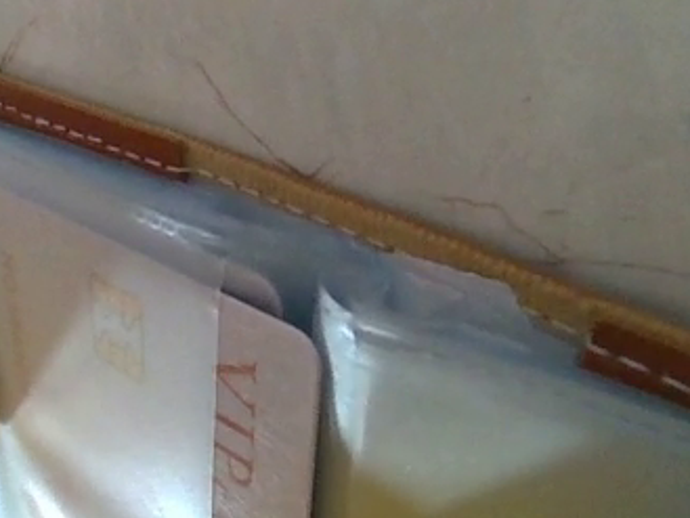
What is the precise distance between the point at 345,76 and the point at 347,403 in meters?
0.029

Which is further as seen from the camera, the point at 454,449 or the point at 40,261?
the point at 40,261

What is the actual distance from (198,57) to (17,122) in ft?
0.102

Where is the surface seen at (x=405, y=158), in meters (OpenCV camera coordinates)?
(0.005, -0.009, 0.073)

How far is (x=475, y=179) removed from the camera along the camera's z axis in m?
0.070

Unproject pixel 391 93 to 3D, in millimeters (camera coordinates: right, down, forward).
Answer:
(4, -14, 72)

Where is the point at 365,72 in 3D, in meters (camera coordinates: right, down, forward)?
(0.002, -0.016, 0.072)

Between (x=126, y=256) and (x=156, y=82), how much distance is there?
0.062ft

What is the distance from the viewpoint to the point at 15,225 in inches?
3.89

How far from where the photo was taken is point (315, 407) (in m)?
0.077

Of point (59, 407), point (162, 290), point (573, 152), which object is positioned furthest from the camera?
point (59, 407)

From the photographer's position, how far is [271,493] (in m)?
0.084

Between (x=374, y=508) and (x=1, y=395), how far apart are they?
64 millimetres

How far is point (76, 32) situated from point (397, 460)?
0.058 m

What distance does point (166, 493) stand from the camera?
0.316 ft

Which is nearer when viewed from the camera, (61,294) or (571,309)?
(571,309)

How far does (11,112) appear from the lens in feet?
0.325

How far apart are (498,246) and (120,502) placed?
6.2 centimetres

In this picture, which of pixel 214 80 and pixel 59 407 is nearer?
pixel 214 80

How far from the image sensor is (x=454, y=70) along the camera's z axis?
0.223ft

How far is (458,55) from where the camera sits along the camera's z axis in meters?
0.067

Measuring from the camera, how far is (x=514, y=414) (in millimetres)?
68

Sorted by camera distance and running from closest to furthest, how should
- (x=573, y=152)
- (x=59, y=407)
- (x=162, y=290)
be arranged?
(x=573, y=152) < (x=162, y=290) < (x=59, y=407)
